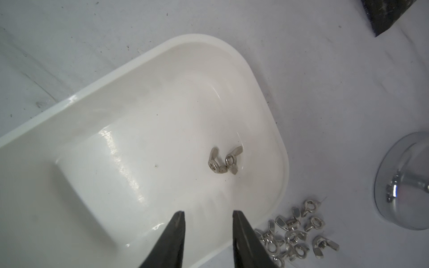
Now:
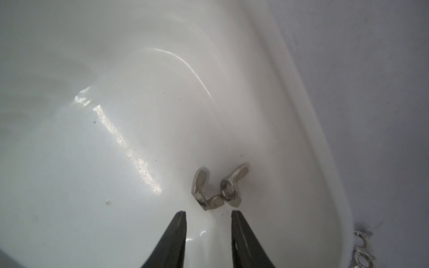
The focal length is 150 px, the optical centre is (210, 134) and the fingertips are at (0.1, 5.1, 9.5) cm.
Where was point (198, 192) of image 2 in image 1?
[212, 160]
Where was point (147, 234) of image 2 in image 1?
[178, 188]
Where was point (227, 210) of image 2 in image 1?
[229, 177]
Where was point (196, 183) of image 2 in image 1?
[212, 156]
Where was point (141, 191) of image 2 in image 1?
[178, 157]
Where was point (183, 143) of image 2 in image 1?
[205, 129]
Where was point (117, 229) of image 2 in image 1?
[159, 183]
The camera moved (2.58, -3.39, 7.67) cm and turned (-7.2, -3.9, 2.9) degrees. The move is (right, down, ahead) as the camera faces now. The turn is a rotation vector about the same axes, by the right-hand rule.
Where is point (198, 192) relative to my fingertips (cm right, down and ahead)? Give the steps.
In image 1: (212, 160)
Lens distortion: small
Without the rotation = (212, 160) rotated by (7.2, 3.9, -2.9) degrees = (223, 141)
Disparity in y = 141 - 192 = -51 px
Pixels from centre = 141 - 134 = 7 px
Depth = (focal length * move down - pixels from centre * move ahead) / disparity = (150 * (-3.39) - 7 * 7.67) / (-51) = (-508.5 - 53.69) / (-51) = -562.19 / (-51) = 11.0 cm
Right of the camera ≈ -0.8 cm
Down from the camera ≈ 4.0 cm
Offset = (right, down, depth) - fingertips = (-0.8, 4.0, 11.0) - (0.1, 5.1, 9.5) = (-0.9, -1.1, 1.5) cm
Would closing now pinch that exact spot? no
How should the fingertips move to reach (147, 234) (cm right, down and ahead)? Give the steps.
In image 1: (178, 188)
Lens distortion: small
Without the rotation = (178, 188) rotated by (7.2, 3.9, -2.9) degrees = (192, 168)
Disparity in y = 168 - 234 = -66 px
Pixels from centre = 168 - 134 = 34 px
Depth = (focal length * move down - pixels from centre * move ahead) / disparity = (150 * (-3.39) - 34 * 7.67) / (-66) = (-508.5 - 260.78) / (-66) = -769.28 / (-66) = 11.7 cm
Right of the camera ≈ -4.9 cm
Down from the camera ≈ 7.3 cm
Offset = (right, down, depth) - fingertips = (-4.9, 7.3, 11.7) - (0.1, 5.1, 9.5) = (-5.0, 2.2, 2.2) cm
Would closing now pinch that exact spot? no
